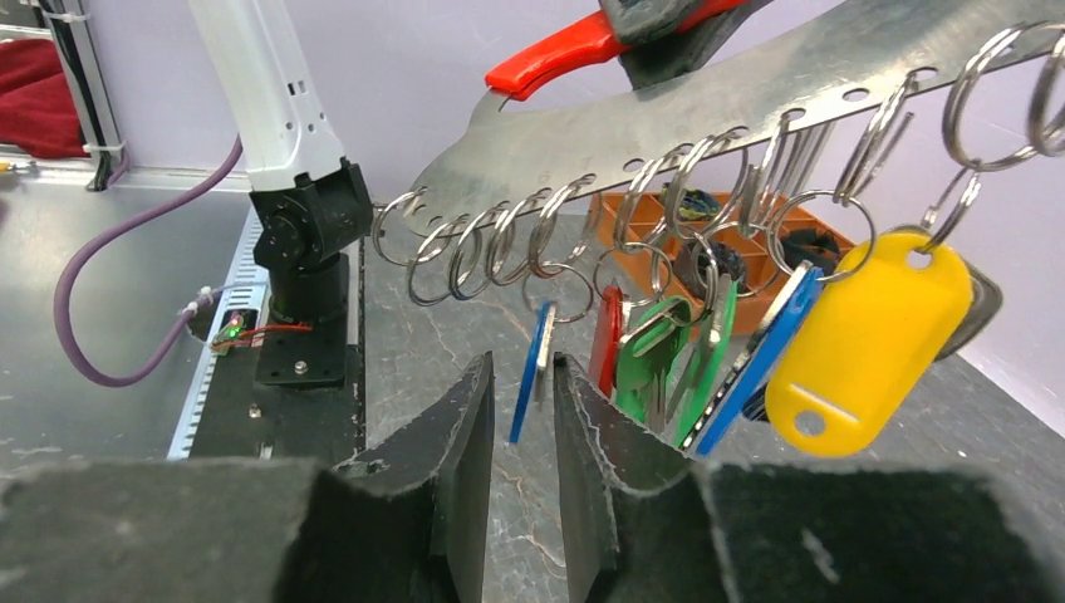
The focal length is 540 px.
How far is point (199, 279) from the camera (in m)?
0.535
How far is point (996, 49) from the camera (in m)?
0.085
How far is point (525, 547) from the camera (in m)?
0.370
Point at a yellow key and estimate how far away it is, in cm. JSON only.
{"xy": [886, 317], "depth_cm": 9.8}
